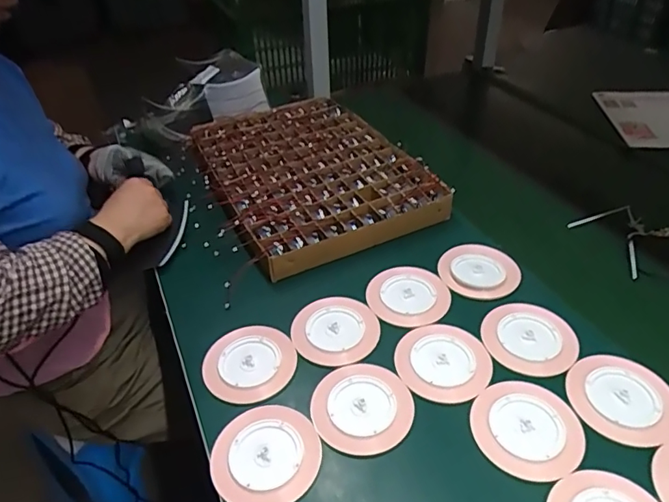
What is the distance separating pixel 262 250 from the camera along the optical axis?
2.083ft

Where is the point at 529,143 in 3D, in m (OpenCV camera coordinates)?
(0.533, -0.294, 1.362)

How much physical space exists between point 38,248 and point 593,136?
131.5cm

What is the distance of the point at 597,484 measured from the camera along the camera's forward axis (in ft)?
1.422

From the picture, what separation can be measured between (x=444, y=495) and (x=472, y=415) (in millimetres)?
88

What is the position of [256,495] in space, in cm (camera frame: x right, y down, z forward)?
(-6.9, 21.7, 44.3)

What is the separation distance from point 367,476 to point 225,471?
130mm

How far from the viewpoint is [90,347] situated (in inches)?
28.81

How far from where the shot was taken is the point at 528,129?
4.415 ft

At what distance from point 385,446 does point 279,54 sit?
1378mm

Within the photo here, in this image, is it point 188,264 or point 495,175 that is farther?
point 495,175

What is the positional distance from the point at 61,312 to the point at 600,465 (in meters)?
0.573

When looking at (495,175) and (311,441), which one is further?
(495,175)

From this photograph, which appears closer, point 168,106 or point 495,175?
point 168,106

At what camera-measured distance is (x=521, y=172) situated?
1.402 metres

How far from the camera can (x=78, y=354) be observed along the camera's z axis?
0.721m

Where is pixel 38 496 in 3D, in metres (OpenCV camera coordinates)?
(-0.783, 0.650, 1.318)

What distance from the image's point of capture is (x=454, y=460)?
45.3 cm

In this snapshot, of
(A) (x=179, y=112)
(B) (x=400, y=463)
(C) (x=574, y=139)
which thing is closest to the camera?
(B) (x=400, y=463)

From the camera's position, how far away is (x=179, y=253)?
706 millimetres

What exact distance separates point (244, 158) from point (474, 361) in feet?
1.681

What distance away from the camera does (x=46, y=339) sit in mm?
639

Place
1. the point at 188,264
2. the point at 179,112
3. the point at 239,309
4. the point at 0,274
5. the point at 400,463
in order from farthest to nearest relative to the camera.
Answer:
the point at 179,112 > the point at 188,264 > the point at 239,309 > the point at 0,274 > the point at 400,463
